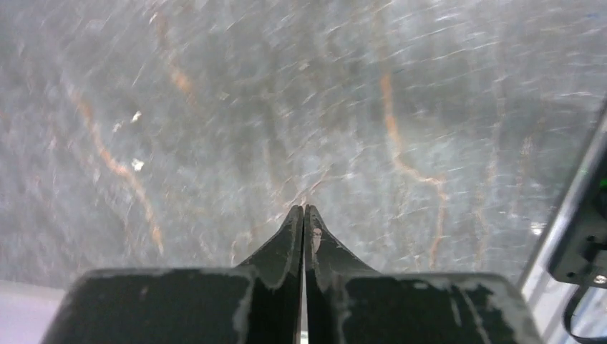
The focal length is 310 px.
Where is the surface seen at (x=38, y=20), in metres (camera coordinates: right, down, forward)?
(-0.221, -0.125, 0.251)

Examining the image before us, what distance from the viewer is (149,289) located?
34mm

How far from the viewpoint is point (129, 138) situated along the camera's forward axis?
284 mm

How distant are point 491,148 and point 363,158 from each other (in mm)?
104

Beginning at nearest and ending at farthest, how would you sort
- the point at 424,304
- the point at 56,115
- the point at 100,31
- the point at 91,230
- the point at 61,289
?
1. the point at 424,304
2. the point at 100,31
3. the point at 56,115
4. the point at 91,230
5. the point at 61,289

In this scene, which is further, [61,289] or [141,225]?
[61,289]

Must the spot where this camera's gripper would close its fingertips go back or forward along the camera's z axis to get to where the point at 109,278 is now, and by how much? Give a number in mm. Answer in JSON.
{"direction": "back", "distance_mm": 114}

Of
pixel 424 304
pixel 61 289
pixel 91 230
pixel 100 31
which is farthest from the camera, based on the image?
pixel 61 289

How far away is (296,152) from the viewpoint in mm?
273

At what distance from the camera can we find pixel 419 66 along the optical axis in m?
0.236

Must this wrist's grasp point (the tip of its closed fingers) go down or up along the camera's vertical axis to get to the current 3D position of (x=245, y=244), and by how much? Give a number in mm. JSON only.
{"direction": "down", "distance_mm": 55}

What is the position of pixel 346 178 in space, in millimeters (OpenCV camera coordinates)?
(34, 5, 277)

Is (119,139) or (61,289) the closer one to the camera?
(119,139)

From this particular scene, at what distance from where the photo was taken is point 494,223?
0.279 m

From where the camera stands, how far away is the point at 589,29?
21.5cm

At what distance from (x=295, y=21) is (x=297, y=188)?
139 mm

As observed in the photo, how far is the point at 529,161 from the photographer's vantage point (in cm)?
25.5

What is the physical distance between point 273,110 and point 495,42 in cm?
17.5

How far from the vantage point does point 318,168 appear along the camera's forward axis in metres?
0.276

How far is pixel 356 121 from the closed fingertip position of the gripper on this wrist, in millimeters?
131

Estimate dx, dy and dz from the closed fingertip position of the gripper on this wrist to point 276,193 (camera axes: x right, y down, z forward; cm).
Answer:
(-2.8, 0.0, 14.1)

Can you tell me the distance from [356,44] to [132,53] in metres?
0.183

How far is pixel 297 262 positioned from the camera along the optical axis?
86mm

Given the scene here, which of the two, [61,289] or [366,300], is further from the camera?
[61,289]

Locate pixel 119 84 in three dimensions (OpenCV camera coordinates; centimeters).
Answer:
(-16.4, -7.7, 26.5)

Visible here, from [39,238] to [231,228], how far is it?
22.6 centimetres

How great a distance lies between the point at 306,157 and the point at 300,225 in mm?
162
